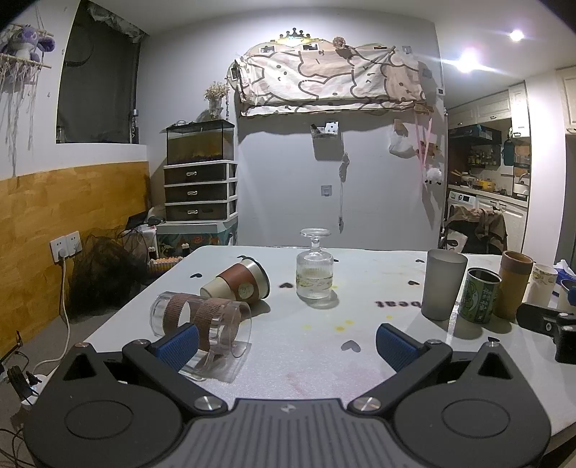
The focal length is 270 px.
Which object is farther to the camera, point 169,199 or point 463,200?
point 463,200

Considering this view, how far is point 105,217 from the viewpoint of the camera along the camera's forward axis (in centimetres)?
103.7

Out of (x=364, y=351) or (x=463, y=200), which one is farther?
(x=463, y=200)

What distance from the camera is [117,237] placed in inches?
44.02

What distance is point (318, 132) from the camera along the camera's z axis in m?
1.212

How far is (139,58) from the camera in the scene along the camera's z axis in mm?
1123

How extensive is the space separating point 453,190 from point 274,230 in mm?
2679

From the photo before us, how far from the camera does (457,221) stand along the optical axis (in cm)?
127.1

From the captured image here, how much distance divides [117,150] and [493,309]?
157.5cm

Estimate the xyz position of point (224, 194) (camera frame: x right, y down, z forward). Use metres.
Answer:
(-0.282, -0.311, 1.175)

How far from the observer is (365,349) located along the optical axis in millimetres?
358

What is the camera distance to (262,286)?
0.462 metres

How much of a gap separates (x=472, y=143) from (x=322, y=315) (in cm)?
361.7

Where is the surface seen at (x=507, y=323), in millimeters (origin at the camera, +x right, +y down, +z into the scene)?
(419, 115, 373)

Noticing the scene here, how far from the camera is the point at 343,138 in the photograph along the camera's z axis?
4.033ft

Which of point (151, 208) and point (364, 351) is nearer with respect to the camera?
point (364, 351)

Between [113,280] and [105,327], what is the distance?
53.7cm

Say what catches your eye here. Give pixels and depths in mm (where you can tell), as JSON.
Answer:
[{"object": "clear cup", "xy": [200, 320]}, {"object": "inverted glass goblet", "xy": [314, 274]}, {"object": "paper cup", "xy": [238, 284], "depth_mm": 439}]
